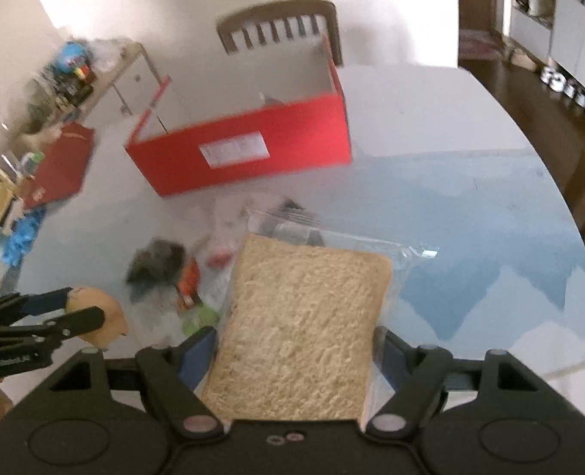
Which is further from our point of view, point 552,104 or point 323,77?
point 552,104

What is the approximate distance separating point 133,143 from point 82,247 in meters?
0.206

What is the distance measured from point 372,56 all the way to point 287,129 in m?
1.049

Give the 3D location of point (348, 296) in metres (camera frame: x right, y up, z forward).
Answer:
(0.023, -0.024, 0.128)

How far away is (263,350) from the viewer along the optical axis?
11.8 cm

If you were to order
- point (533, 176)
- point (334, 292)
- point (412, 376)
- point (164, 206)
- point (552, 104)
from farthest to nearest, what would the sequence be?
point (552, 104), point (164, 206), point (533, 176), point (334, 292), point (412, 376)

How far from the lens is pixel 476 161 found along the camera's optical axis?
1.152ft

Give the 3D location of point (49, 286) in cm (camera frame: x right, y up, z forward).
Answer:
(-39.4, -7.2, 40.4)

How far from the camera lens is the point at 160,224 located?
0.410m

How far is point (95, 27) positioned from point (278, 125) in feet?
4.082

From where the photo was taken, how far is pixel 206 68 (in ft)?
1.530

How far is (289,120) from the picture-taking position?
0.332 meters

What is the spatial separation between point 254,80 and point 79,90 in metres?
0.914

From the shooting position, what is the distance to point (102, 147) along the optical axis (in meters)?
0.612

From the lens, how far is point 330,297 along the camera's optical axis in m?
0.129

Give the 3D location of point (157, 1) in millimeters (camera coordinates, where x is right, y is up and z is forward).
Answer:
(-513, 909, 892)

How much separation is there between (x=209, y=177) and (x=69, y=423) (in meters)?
0.385

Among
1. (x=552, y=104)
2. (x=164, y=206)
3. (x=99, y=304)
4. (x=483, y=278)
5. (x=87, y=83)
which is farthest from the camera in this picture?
(x=552, y=104)

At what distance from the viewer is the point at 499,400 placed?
0.054 metres

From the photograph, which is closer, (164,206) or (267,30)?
(164,206)

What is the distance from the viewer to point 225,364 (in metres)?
0.115

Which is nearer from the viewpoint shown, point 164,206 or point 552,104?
point 164,206

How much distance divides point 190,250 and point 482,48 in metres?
2.719
